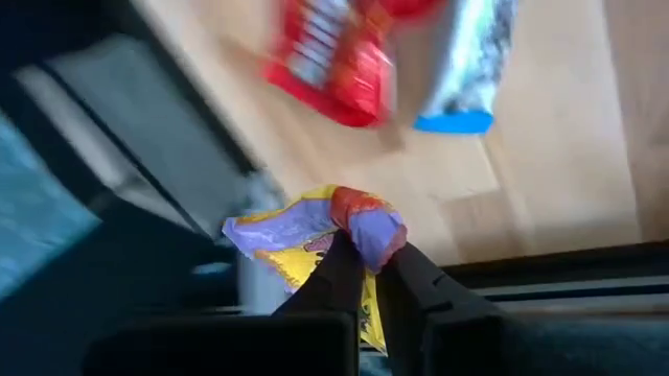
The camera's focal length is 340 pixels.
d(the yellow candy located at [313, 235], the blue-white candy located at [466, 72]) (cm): 8.2
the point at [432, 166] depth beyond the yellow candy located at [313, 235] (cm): 6.4
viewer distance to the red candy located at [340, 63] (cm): 14.1
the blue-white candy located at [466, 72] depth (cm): 12.5
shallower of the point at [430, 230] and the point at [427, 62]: point at [427, 62]
